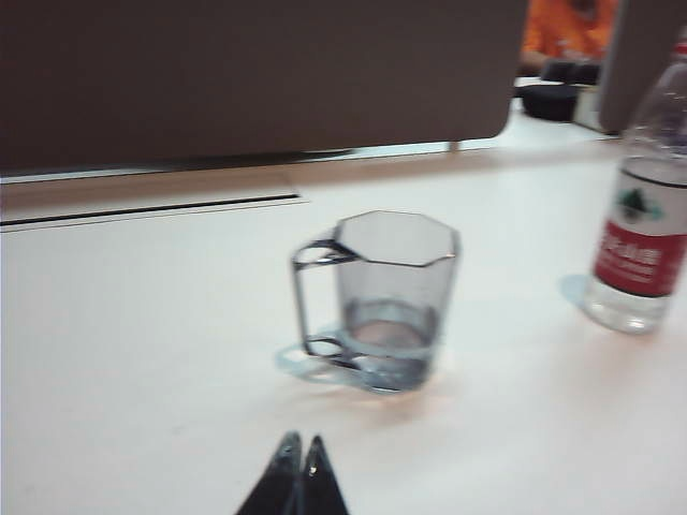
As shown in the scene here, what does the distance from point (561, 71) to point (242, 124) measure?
3.168 ft

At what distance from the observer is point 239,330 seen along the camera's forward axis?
1.250ft

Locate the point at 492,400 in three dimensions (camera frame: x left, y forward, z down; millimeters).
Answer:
(-93, 325, 95)

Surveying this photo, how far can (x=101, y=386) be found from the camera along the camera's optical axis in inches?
12.74

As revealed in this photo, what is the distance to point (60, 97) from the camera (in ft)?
1.919

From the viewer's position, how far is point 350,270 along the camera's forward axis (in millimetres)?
284

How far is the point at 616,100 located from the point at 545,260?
1.943 feet

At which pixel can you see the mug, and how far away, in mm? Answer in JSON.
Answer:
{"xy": [386, 300], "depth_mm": 286}

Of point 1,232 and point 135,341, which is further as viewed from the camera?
point 1,232

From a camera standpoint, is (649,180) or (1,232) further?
(1,232)

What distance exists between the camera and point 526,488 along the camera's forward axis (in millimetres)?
267

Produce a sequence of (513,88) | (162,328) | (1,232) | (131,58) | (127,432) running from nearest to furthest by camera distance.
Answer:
(127,432)
(162,328)
(1,232)
(131,58)
(513,88)

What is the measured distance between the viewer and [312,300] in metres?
0.423

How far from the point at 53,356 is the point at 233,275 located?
0.514 ft

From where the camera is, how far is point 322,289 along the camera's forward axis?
439 mm

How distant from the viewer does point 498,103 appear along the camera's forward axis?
0.816m

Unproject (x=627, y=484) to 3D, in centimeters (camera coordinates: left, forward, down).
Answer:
(-15.3, 27.1, 12.6)

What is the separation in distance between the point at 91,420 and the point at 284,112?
1.652 feet
